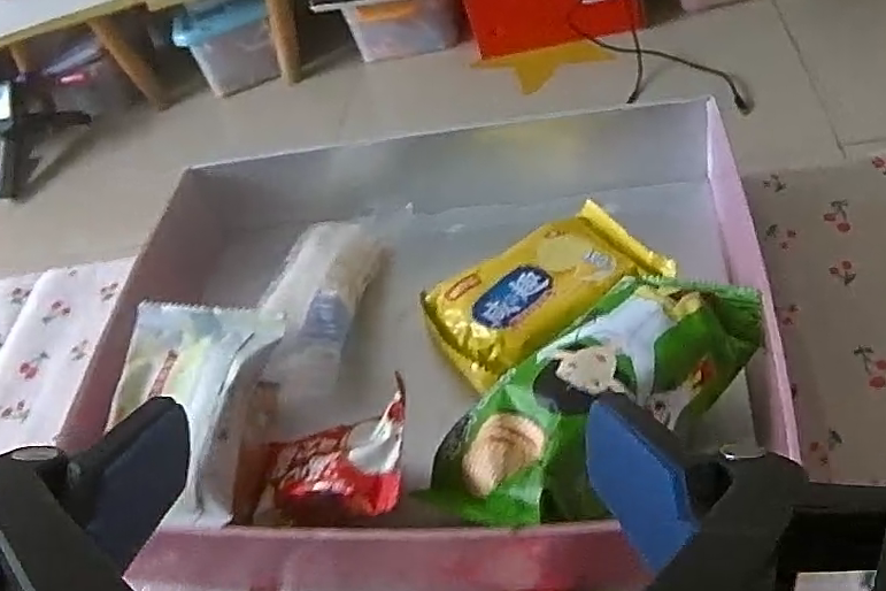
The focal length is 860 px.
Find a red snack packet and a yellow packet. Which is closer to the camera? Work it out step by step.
Red snack packet: pixel (332, 477), depth ≈ 26.4 cm
Yellow packet: pixel (499, 312), depth ≈ 31.7 cm
Compare the depths: 26.4 < 31.7
Closer to the camera: red snack packet
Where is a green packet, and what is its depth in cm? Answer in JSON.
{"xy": [664, 343], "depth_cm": 25.5}
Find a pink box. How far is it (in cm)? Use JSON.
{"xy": [467, 192], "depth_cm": 39.6}
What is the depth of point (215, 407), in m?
0.28
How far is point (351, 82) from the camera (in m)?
1.20
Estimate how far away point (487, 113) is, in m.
1.05
